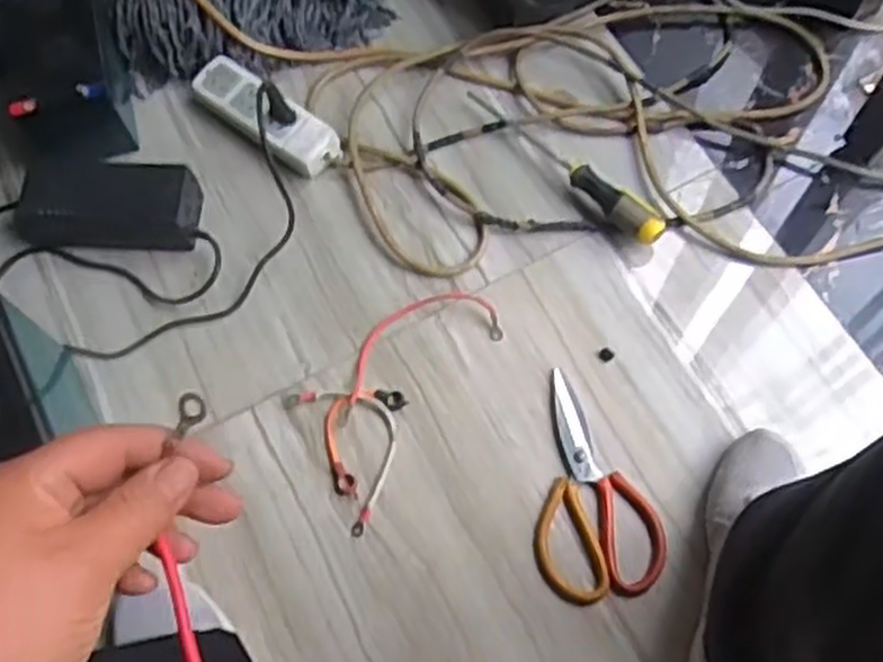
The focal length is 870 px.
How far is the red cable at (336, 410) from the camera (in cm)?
82.7
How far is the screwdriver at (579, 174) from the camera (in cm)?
89.3
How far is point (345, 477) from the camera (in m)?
0.797
